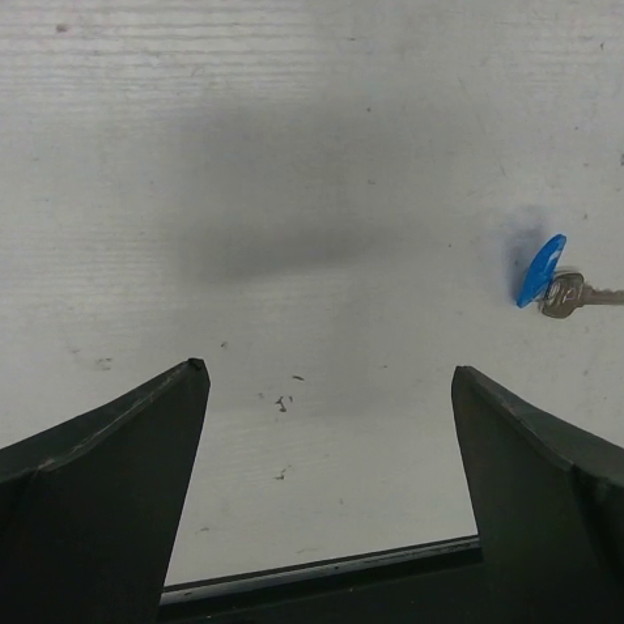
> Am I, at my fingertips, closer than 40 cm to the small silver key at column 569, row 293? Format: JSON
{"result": true}
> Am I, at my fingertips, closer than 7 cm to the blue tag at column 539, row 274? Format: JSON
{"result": false}
